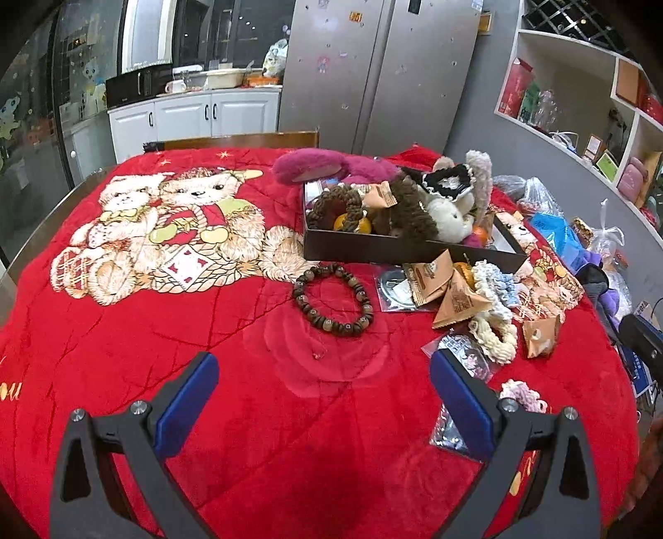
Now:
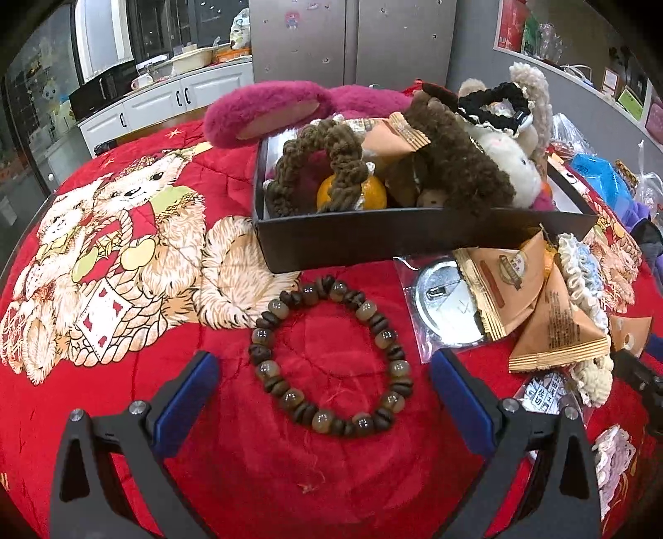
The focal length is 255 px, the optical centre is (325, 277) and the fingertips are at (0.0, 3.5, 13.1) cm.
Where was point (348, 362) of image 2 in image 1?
[341, 304]
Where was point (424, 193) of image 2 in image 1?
[393, 229]
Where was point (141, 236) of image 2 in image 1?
[215, 225]
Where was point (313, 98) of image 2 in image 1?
[339, 164]
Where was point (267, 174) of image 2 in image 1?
[306, 206]
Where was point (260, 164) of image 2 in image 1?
[304, 200]
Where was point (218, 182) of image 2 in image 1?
[268, 203]
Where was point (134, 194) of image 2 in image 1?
[200, 195]
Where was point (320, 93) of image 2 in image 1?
[343, 161]
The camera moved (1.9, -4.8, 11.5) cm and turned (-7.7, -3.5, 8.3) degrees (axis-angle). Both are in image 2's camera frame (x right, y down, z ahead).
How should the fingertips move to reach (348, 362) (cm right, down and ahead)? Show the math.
Same point in image 1: (341, 304)
Lens distortion: small
Corrected for the turn = (341, 304) rotated by (7.7, 3.5, -8.3) degrees = (358, 266)
Shift in y = 266 - 362 = -96 px
Pixels from centre = 266 - 277 = -11 px
Depth = (focal length * move down - pixels from centre * move ahead) / shift = (255 * (-4.8) - (-11) * 11.5) / (-96) = (-1224 - (-126.5)) / (-96) = -1097.5 / (-96) = 11.4 cm
Right of the camera = (x - centre x) * depth / focal length = (348 - 325) * 11.4 / 255 = 1.0 cm
Down from the camera = (y - centre y) * depth / focal length = (362 - 277) * 11.4 / 255 = 3.8 cm
Offset = (right, down, depth) - fingertips = (1.0, 3.8, 11.4) - (0.0, 3.5, 13.1) = (1.0, 0.3, -1.7) cm
Between the fingers? yes
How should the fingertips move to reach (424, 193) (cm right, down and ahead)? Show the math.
Same point in image 1: (393, 229)
Lens distortion: too large to triangulate
Depth by eye ~ 13.7 cm
Right of the camera ~ 5.8 cm
Down from the camera ~ -5.0 cm
Offset = (right, down, depth) - fingertips = (5.8, -5.0, 13.7) - (0.0, 3.5, 13.1) = (5.8, -8.5, 0.6) cm
Between the fingers? no
